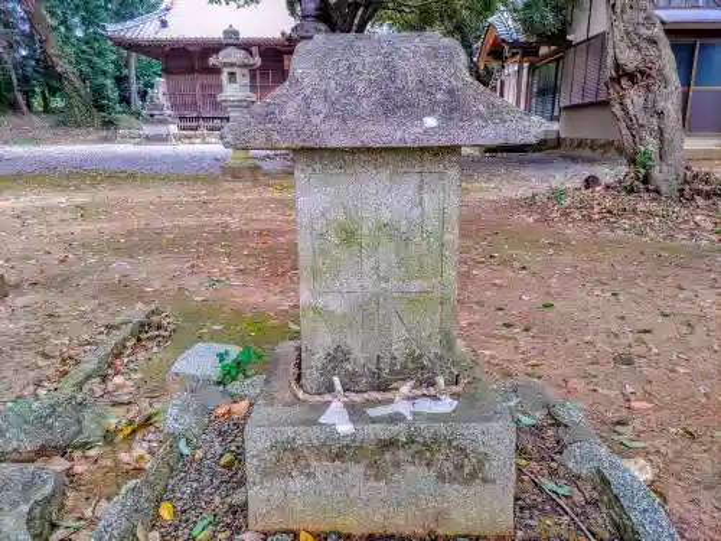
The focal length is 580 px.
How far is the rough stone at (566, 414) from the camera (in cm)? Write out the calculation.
Edges: (549, 404), (585, 421)
Actual size: about 20.0 cm
Apparent size = sqrt((585 - 549)^2 + (421 - 404)^2) = 40 px
Distance = focal length * actual size / apparent size = 580 * 20.0 / 40 = 290.0 cm
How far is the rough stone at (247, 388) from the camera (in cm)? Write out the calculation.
Edges: (224, 389), (265, 378)
Actual size: about 23.3 cm
Apparent size = sqrt((265 - 224)^2 + (389 - 378)^2) = 42 px
Distance = focal length * actual size / apparent size = 580 * 23.3 / 42 = 321.8 cm
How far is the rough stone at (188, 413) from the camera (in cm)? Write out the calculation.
Edges: (187, 391), (187, 439)
Actual size: about 23.6 cm
Apparent size = 439 - 391 = 48 px
Distance = focal length * actual size / apparent size = 580 * 23.6 / 48 = 285.2 cm
